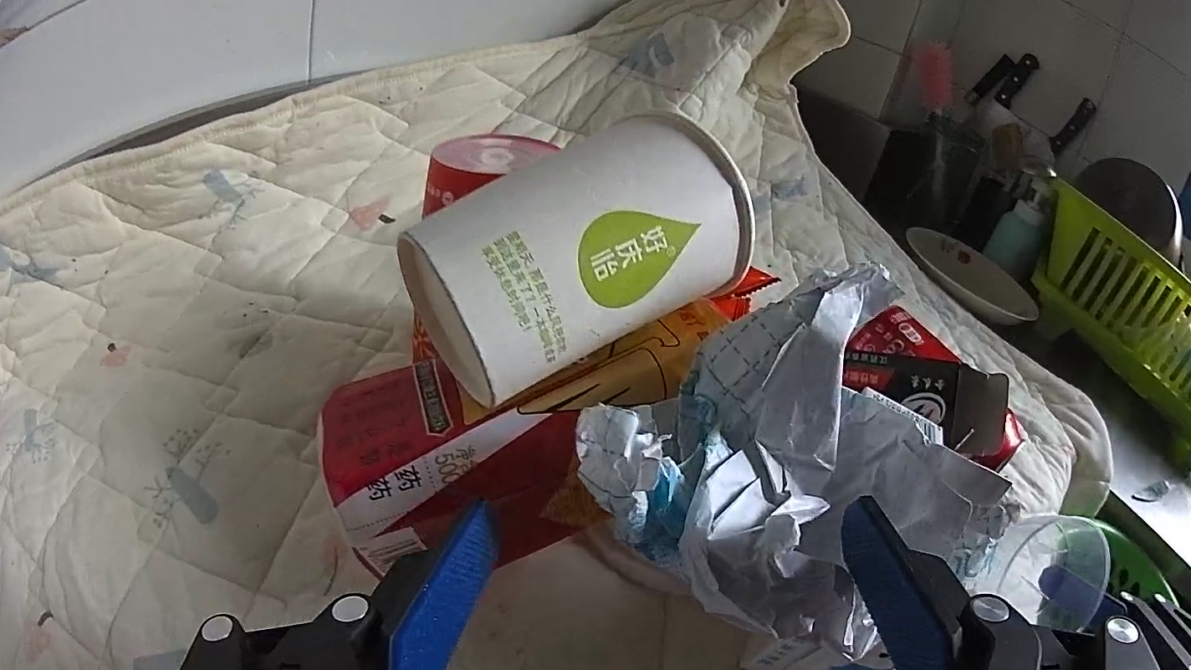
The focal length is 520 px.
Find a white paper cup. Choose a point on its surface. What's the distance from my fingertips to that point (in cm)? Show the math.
Where the fingertips would meet: pixel (670, 500), depth ≈ 13.1 cm
White paper cup: pixel (636, 223), depth ≈ 12.5 cm
Forward = object depth − fingertip depth = 12.5 − 13.1 = -0.6 cm
Right of the fingertips ≈ -0.8 cm
Down from the fingertips ≈ -7.0 cm
Distance = √(forward² + right² + down²) = √((-0.6)² + (-0.8)² + (-7.0)²) = 7.1 cm
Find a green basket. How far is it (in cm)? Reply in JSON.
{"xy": [1101, 283], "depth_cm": 43.2}
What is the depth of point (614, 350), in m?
0.159
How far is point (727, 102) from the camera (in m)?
0.417
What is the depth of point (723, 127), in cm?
44.2
